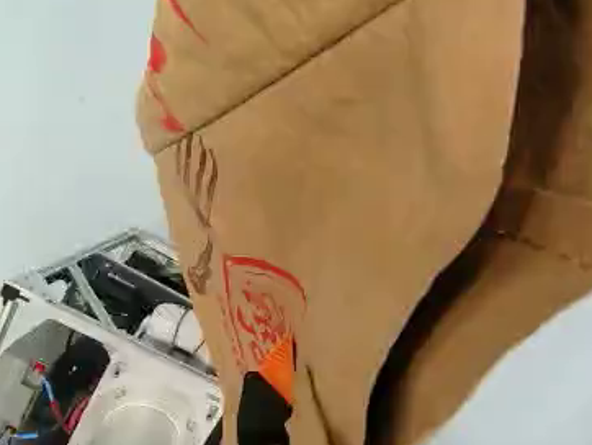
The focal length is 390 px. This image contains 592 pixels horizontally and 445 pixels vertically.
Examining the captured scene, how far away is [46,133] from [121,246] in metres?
0.466

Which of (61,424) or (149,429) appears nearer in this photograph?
(149,429)

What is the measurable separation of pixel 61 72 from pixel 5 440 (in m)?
0.849

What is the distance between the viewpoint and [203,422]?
56.9 centimetres

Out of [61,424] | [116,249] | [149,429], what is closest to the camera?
[149,429]

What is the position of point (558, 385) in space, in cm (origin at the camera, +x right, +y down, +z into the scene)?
(87.8, 53.8, 121.2)

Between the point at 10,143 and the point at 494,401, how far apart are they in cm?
161.8

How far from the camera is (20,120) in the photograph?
1050 millimetres

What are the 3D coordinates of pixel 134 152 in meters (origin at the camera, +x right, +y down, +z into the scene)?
(-0.420, -0.174, 1.072)

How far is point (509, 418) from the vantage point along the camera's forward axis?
4.015 feet

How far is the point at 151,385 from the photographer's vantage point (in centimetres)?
56.2

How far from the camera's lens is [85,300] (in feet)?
1.898

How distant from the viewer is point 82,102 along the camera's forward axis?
1051 millimetres

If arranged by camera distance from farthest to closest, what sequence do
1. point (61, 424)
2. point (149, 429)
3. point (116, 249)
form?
point (116, 249), point (61, 424), point (149, 429)

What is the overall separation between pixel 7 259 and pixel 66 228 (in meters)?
0.188

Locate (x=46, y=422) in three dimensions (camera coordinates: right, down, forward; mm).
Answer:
(-439, 349, 632)

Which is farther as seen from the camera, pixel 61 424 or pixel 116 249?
pixel 116 249

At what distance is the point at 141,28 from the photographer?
3.379 feet

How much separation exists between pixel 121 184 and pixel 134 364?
66.0 cm

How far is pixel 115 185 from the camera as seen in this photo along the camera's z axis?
108.4 centimetres

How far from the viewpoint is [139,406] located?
558mm

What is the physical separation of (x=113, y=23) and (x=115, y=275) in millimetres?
652

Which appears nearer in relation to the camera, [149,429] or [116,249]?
[149,429]
